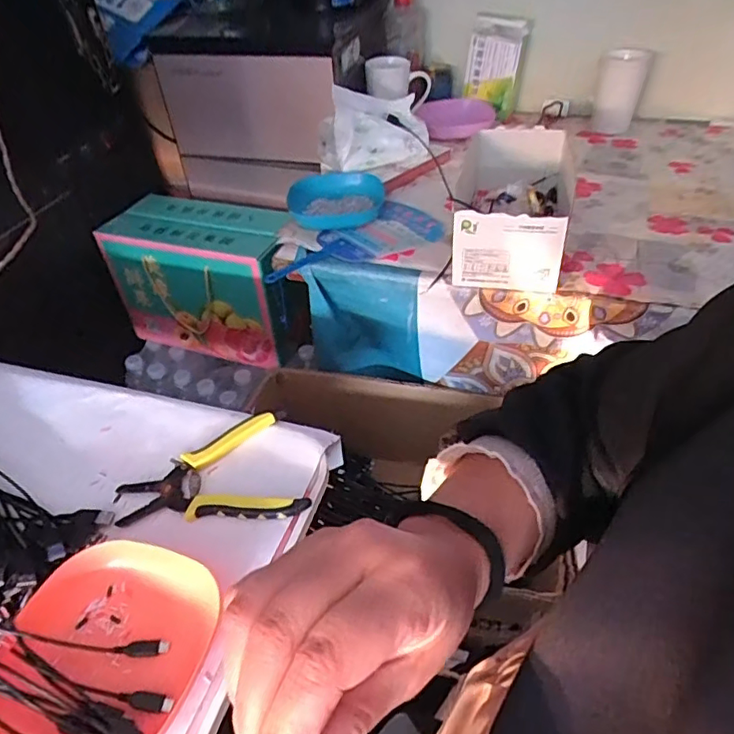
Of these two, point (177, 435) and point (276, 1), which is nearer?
point (177, 435)

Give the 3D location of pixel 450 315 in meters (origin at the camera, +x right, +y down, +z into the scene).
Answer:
(0.105, -0.065, 0.697)

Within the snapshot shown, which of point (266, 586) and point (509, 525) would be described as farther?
point (509, 525)

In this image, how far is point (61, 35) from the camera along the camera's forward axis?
0.832m

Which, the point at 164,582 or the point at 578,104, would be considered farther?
the point at 578,104

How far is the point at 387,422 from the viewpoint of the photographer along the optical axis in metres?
0.853

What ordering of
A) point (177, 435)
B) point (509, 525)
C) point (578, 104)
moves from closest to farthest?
point (509, 525)
point (177, 435)
point (578, 104)

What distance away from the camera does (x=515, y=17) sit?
0.884 meters

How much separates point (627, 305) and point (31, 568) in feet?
2.042

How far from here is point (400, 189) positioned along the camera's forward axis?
32.38 inches

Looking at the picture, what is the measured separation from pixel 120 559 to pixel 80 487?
0.393ft

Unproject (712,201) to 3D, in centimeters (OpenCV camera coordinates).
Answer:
(47.2, -22.6, 75.7)

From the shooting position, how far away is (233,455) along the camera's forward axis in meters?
0.514

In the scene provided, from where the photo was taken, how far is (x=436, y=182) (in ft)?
2.720

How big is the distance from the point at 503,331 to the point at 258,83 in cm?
53.5

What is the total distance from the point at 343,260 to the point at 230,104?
0.397 m

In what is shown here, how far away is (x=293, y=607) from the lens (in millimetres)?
188

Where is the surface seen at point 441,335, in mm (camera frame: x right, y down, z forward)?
(98, -42, 729)

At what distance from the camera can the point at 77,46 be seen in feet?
2.816

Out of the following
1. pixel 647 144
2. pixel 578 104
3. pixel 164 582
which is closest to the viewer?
pixel 164 582

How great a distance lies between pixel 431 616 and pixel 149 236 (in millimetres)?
885

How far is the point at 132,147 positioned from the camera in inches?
38.96

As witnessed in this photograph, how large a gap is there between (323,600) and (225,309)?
0.822 metres
